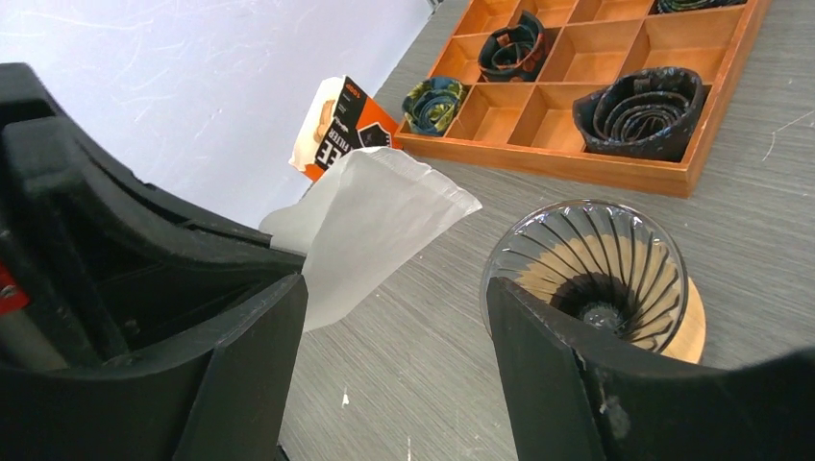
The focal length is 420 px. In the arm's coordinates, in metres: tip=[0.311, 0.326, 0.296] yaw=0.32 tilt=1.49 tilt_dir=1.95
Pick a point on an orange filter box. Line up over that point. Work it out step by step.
Orange filter box: at (346, 125)
Going straight down, the gripper lands at: (579, 416)
Error right in the image ≈ -0.177 m
Error up in the image ≈ 0.343 m
Image right, in the arm's axes = (cos(yaw), sin(yaw)) = (cos(0.32), sin(0.32)) = (0.949, 0.315)
Image up, in the arm's axes = (-sin(yaw), cos(yaw)) = (-0.315, 0.949)
Move = error right · image right + error up · image up = -0.177 · (0.949, 0.315) + 0.343 · (-0.315, 0.949) = (-0.276, 0.270) m
Goal = tip + move = (0.311, 0.326) + (-0.276, 0.270) = (0.035, 0.596) m
Distance to move = √((-0.276)² + 0.270²) = 0.386 m
Lined up already (within 0.02 m)? 0.386 ≥ 0.02, so no
